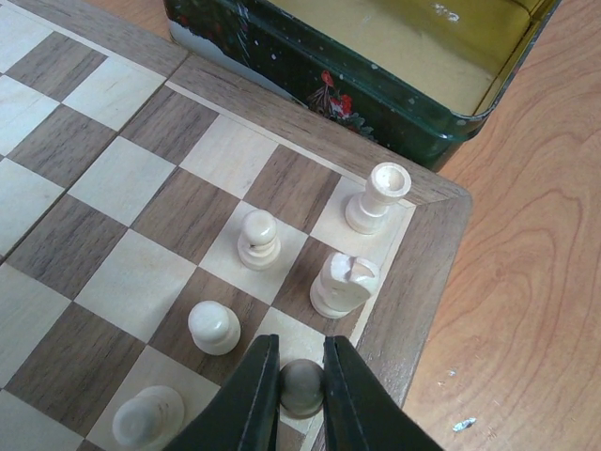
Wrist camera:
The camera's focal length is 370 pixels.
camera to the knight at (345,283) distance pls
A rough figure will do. 4 inches
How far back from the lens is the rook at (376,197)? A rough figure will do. 5 inches
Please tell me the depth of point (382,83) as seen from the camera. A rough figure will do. 6 inches
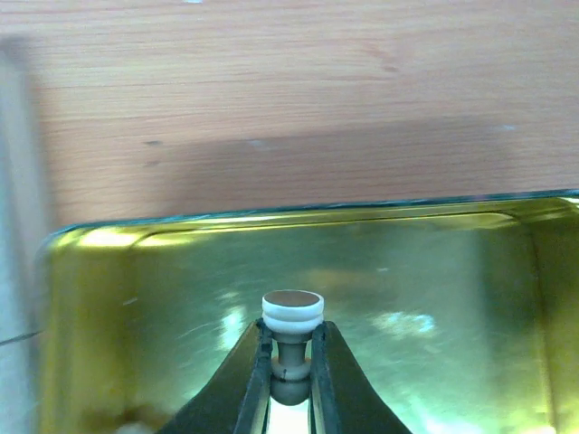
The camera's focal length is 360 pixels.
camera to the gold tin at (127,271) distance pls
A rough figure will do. 7 inches
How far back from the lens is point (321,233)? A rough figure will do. 6 inches
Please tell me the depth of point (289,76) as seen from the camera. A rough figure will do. 6 inches
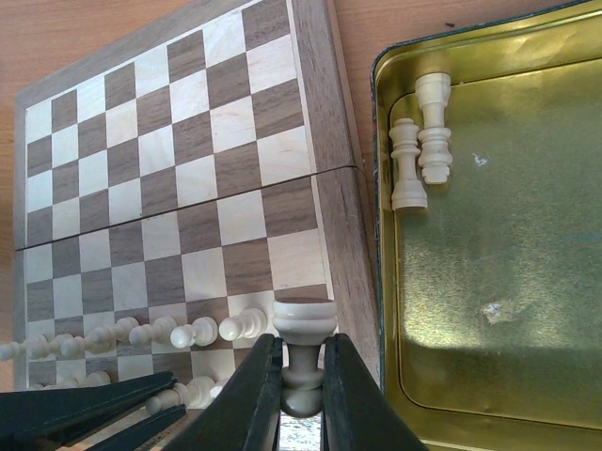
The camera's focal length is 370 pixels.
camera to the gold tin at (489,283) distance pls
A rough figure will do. 7 inches
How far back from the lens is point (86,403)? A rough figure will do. 6 inches
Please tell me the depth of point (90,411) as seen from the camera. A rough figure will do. 6 inches
